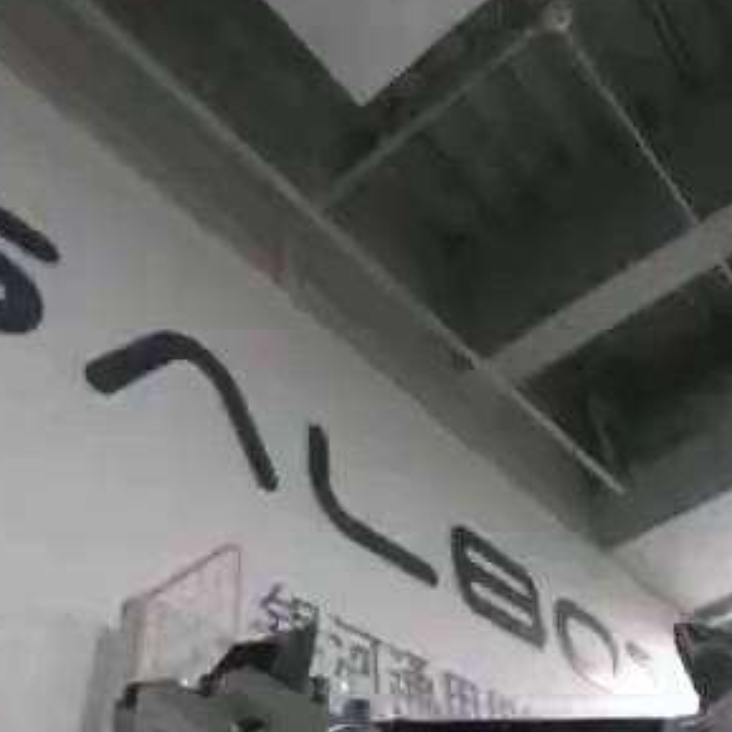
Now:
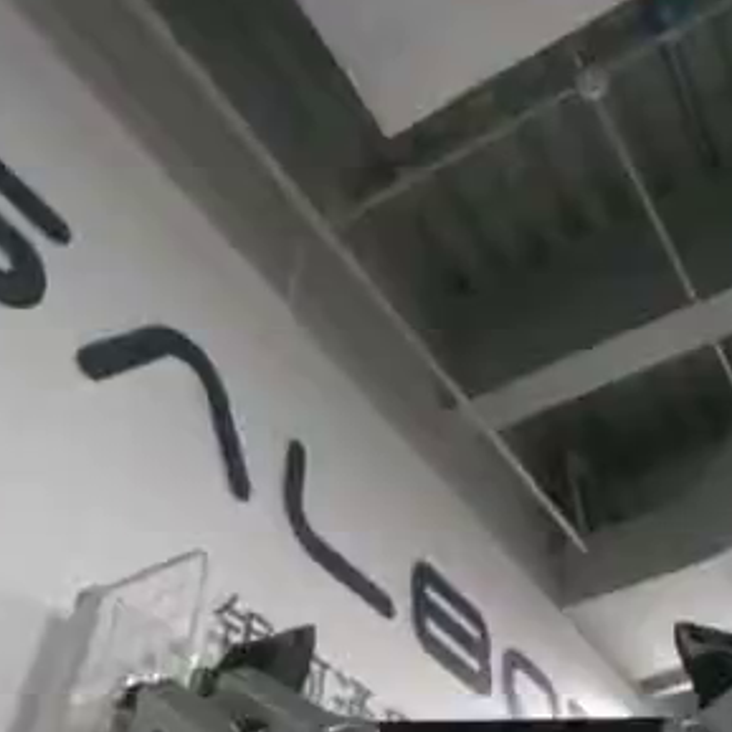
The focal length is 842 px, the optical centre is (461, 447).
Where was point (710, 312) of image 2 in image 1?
[713, 232]
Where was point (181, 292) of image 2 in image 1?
[180, 294]
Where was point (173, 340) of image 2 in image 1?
[178, 344]
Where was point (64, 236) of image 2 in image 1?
[52, 256]
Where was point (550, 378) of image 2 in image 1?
[561, 324]
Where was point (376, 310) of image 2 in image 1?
[375, 283]
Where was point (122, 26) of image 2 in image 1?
[76, 35]
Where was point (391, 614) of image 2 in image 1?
[434, 581]
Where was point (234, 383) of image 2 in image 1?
[244, 378]
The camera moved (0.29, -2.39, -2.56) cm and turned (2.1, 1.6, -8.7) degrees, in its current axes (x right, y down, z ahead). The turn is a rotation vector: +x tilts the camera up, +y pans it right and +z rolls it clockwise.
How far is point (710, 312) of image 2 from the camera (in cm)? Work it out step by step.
In image 1: (713, 232)
Lens distortion: small
With the camera's turn undone = (713, 232) rotated by (-2.1, -1.6, 8.7) degrees = (713, 304)
Parallax in y = 304 - 312 = -8 px, too small to triangulate
Estimated depth ≈ 292.8 cm
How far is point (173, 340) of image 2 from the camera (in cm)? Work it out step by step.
In image 1: (178, 344)
Lens distortion: small
With the camera's turn undone = (178, 344) rotated by (-2.1, -1.6, 8.7) degrees = (170, 331)
Parallax in y = 331 - 340 = -9 px, too small to triangulate
Estimated depth ≈ 209.5 cm
